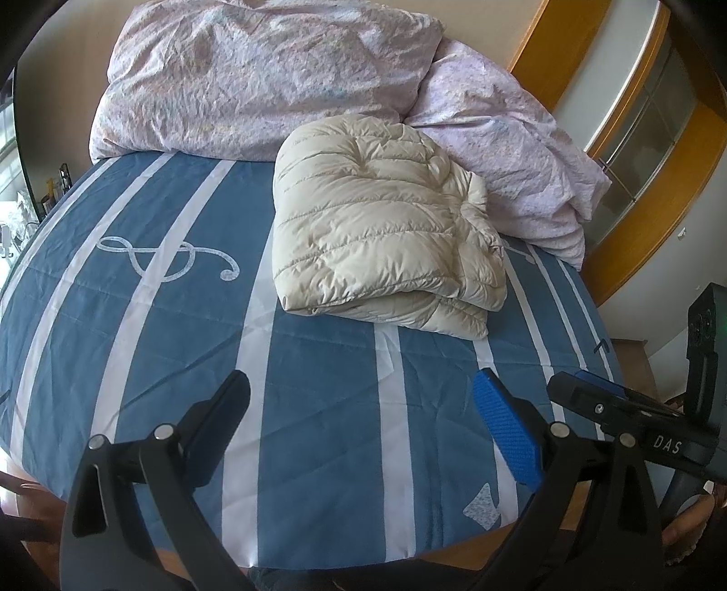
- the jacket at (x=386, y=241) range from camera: 24.7 cm
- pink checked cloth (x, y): no pink checked cloth visible
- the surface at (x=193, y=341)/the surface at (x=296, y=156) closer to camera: the surface at (x=193, y=341)
